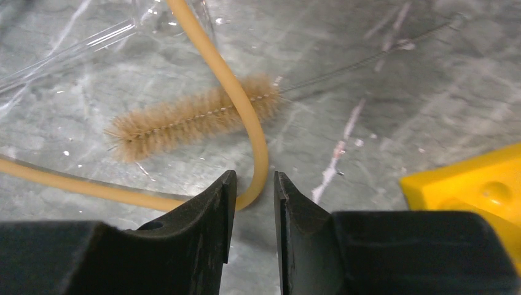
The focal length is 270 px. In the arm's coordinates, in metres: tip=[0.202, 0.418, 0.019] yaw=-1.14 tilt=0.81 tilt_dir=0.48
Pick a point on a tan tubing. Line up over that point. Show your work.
Tan tubing: at (255, 141)
Going straight down, the gripper lands at: (255, 178)
Gap right in the image ≈ 0.000 m
Gap up in the image ≈ 0.021 m
Image right, in the arm's axes = (cos(yaw), sin(yaw)) = (cos(-1.14), sin(-1.14)) = (0.418, -0.909)
Image up, in the arm's axes = (-sin(yaw), cos(yaw)) = (0.909, 0.418)
Move = gap right · image right + gap up · image up = 0.000 · (0.418, -0.909) + 0.021 · (0.909, 0.418) = (0.019, 0.009) m
Goal = tip + move = (0.202, 0.418) + (0.019, 0.009) = (0.221, 0.427) m
Length of the move = √(0.019² + 0.009²) = 0.021 m
Lined up before moving (within 0.02 m)? 0.021 ≥ 0.02, so no
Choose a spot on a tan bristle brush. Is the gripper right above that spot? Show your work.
Tan bristle brush: at (191, 117)
Going straight down, the gripper lands at: (255, 178)
Gap right in the image ≈ -0.038 m
Gap up in the image ≈ 0.035 m
Image right, in the arm's axes = (cos(yaw), sin(yaw)) = (cos(-1.14), sin(-1.14)) = (0.418, -0.909)
Image up, in the arm's axes = (-sin(yaw), cos(yaw)) = (0.909, 0.418)
Move = gap right · image right + gap up · image up = -0.038 · (0.418, -0.909) + 0.035 · (0.909, 0.418) = (0.016, 0.049) m
Goal = tip + move = (0.202, 0.418) + (0.016, 0.049) = (0.218, 0.467) m
Length of the move = √(0.016² + 0.049²) = 0.052 m
Lined up (within 0.02 m)? 0.052 ≥ 0.02, so no
